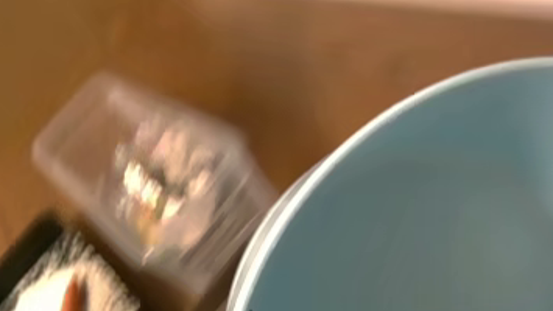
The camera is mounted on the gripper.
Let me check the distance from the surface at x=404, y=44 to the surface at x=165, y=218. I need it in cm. 30.5 centimeters.
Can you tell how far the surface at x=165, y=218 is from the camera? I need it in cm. 49.2 centimeters.
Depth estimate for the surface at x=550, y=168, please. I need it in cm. 12.7 centimeters.
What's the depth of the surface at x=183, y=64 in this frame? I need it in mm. 749 millimeters.
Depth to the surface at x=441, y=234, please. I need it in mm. 132 millimeters.
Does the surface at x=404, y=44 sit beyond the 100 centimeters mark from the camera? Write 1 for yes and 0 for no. 0
